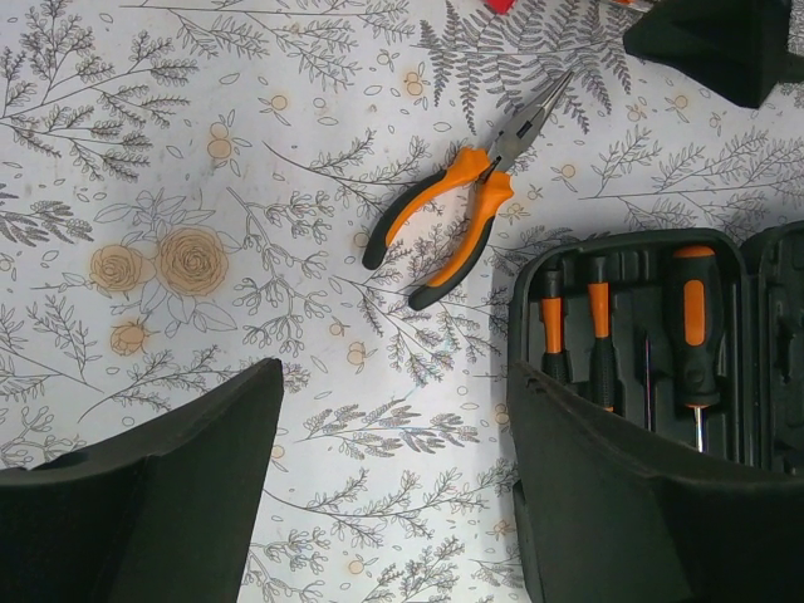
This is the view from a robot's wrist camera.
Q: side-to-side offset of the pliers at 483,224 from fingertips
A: 4.8 centimeters right
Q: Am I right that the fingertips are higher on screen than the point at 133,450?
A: yes
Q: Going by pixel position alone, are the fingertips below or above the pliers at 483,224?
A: below
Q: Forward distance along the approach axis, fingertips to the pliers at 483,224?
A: approx. 13.3 centimeters
